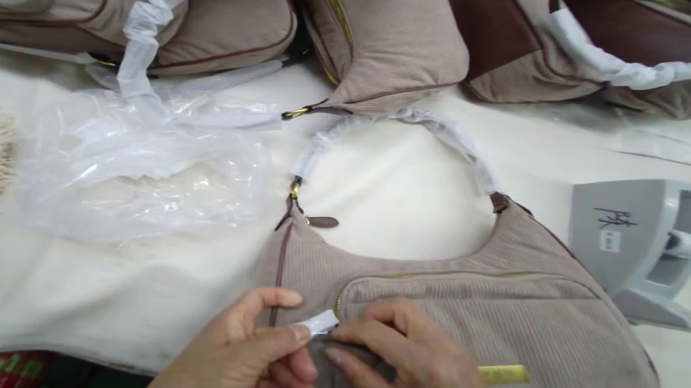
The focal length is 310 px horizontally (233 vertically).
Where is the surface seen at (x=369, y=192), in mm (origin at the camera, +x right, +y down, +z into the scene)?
(29, -6, 419)

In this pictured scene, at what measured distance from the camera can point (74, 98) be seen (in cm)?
29.3

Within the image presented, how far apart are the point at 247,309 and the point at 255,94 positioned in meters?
0.363

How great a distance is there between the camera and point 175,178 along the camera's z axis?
35.8 cm

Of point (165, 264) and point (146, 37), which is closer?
point (146, 37)

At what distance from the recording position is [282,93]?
443 mm

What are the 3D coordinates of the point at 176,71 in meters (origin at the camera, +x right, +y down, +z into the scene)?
(-0.219, -0.210, 0.347)

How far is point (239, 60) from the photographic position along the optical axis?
33.2 cm

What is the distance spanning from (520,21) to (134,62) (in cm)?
46.1

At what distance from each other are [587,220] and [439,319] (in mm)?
316

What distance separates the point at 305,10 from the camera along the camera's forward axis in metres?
0.335

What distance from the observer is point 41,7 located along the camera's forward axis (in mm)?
200

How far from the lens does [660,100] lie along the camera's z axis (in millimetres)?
448

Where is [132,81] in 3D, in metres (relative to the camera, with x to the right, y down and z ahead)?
(-0.222, -0.153, 0.274)

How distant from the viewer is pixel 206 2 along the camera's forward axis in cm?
28.2

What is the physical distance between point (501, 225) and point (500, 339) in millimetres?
163

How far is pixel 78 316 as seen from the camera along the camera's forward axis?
309mm

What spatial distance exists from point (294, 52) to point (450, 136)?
275mm

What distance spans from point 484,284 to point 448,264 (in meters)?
0.055
